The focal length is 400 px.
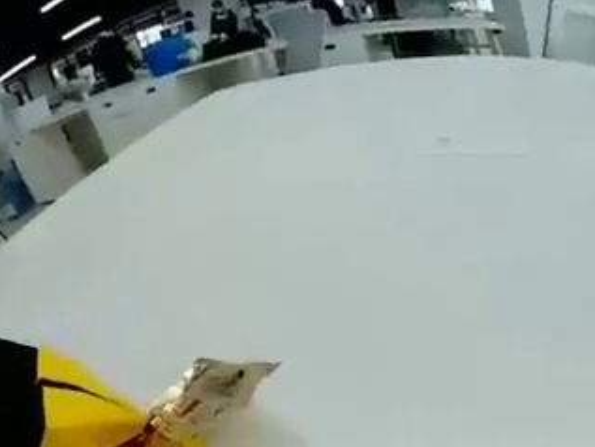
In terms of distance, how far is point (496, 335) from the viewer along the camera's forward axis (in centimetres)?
14.9

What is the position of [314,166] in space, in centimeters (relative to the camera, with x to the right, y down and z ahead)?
(1.6, -5.0, 34.8)

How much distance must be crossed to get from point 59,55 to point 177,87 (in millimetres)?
3640

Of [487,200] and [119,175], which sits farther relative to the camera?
[119,175]

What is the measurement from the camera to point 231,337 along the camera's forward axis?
0.584 ft

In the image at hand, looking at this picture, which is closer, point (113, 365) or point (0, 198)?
point (113, 365)

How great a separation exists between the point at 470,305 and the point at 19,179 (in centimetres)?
384.6

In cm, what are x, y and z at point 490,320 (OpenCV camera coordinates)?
(8.8, 3.6, 15.8)

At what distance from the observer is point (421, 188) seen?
0.273 metres

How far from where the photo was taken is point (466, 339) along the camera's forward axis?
152mm

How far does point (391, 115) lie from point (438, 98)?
9.7 centimetres

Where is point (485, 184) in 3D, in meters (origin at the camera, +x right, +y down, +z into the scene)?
(0.136, -0.032, 0.262)

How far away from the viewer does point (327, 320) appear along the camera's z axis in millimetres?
178

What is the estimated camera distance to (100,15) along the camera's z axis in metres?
4.612

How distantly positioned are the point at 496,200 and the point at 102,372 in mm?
258

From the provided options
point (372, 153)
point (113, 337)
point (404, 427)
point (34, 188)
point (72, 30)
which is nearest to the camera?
point (404, 427)

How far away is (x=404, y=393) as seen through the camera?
0.135 m

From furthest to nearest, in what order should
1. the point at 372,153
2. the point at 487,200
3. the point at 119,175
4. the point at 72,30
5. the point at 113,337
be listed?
the point at 72,30 → the point at 119,175 → the point at 372,153 → the point at 487,200 → the point at 113,337

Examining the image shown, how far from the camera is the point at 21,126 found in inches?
107.38

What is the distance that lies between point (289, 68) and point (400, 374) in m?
1.983

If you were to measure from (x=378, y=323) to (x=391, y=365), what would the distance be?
24mm

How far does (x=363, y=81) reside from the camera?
0.655 m

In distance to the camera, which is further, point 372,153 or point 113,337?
point 372,153
